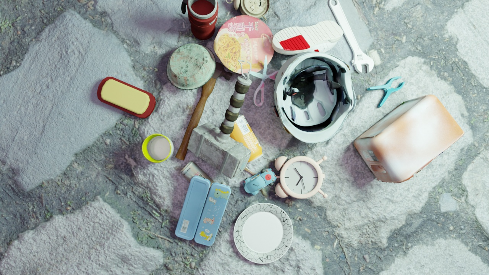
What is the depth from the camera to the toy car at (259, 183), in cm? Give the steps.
Edges: (244, 190), (273, 172)
Real size across the line of sight ≈ 10.7 cm
Size in the image = √((273 − 244)² + (190 − 172)²) = 34 px
Focal length ≈ 350 px
Distance from the camera = focal length × real size / size in the image = 350 × 10.7 / 34 = 110.1 cm
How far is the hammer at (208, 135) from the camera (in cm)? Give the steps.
Edges: (249, 75), (187, 148)
Real size across the line of sight ≈ 26.5 cm
Size in the image = √((249 − 187)² + (148 − 75)²) = 96 px
Distance from the camera = focal length × real size / size in the image = 350 × 26.5 / 96 = 96.6 cm
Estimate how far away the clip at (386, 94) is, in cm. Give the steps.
Edges: (366, 89), (404, 82)
Real size across the line of sight ≈ 12.7 cm
Size in the image = √((404 − 366)² + (89 − 82)²) = 39 px
Distance from the camera = focal length × real size / size in the image = 350 × 12.7 / 39 = 114.0 cm
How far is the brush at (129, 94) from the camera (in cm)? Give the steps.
Edges: (98, 85), (153, 109)
Real size across the line of sight ≈ 18.2 cm
Size in the image = √((153 − 98)² + (109 − 85)²) = 60 px
Distance from the camera = focal length × real size / size in the image = 350 × 18.2 / 60 = 106.2 cm
